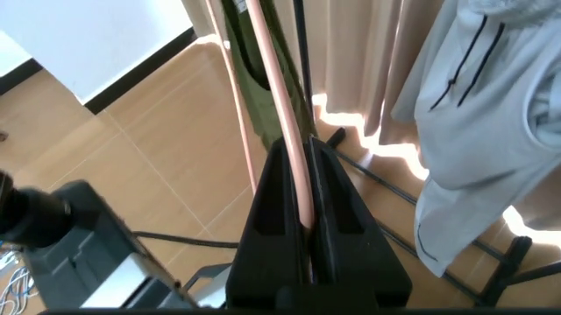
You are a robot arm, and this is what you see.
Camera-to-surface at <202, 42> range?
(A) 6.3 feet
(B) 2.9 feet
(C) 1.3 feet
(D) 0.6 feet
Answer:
A
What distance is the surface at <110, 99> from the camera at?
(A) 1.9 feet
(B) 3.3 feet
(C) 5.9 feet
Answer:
C
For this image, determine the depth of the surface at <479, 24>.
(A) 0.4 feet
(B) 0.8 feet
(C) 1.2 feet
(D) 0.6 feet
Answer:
C
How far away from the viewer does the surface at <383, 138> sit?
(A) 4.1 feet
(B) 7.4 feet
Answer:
A
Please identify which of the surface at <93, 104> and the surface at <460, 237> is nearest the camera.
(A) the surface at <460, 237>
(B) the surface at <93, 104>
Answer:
A
